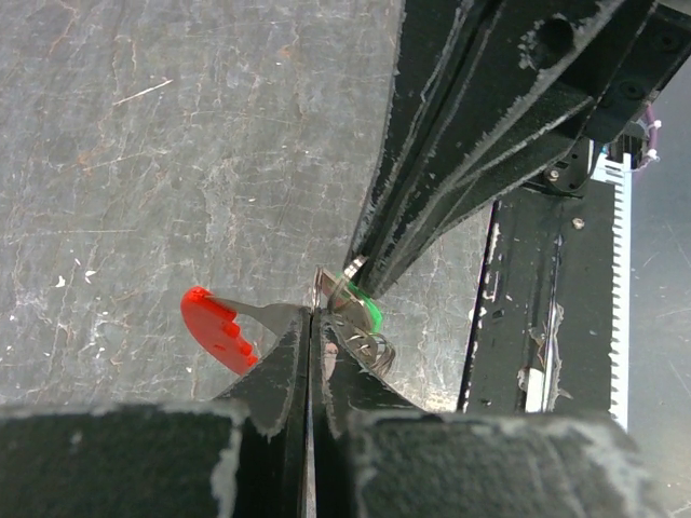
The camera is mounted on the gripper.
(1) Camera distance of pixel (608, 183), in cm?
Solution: Approximately 48.9cm.
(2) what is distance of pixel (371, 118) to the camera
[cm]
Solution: Looks like 50.5cm.
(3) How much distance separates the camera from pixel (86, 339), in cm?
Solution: About 36.9cm.
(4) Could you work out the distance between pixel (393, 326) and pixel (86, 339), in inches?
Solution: Roughly 10.0in in a straight line.
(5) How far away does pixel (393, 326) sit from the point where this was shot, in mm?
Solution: Around 400mm.
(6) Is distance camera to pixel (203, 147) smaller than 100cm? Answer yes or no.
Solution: yes
